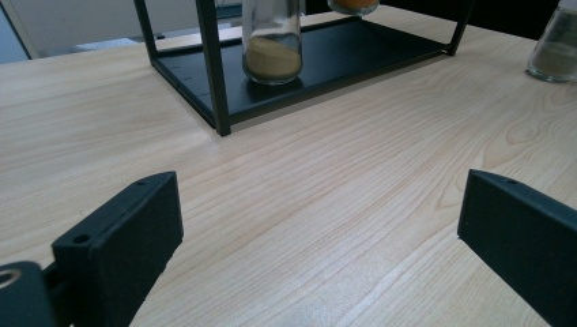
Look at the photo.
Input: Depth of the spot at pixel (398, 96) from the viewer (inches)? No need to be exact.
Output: 15 inches
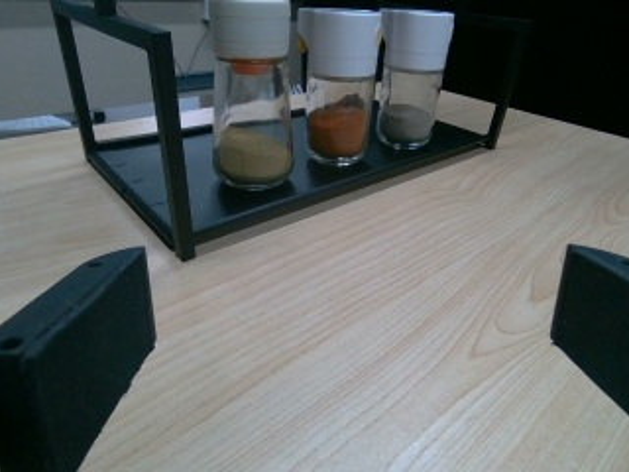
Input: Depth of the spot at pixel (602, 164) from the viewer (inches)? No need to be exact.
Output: 21 inches
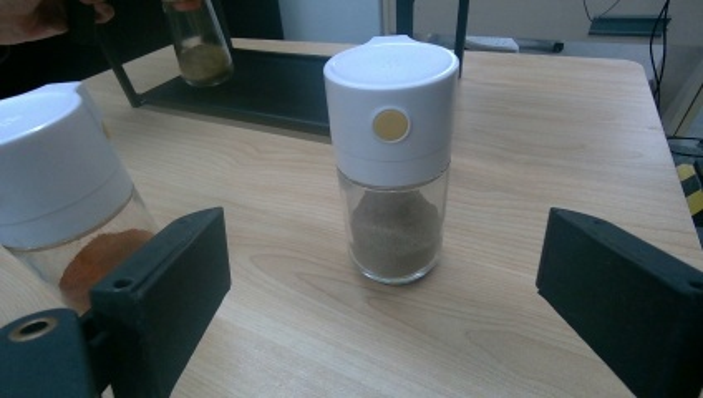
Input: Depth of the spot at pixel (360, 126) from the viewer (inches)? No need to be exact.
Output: 6 inches
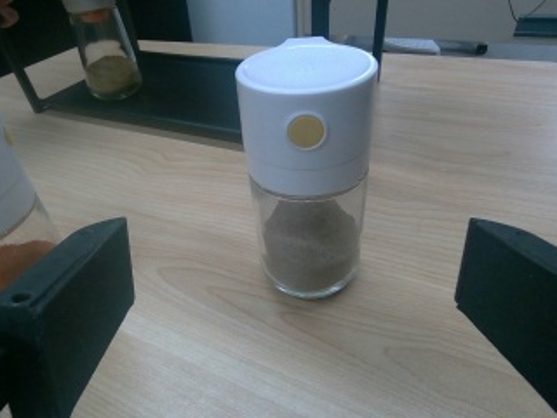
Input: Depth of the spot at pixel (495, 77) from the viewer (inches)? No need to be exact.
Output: 18 inches
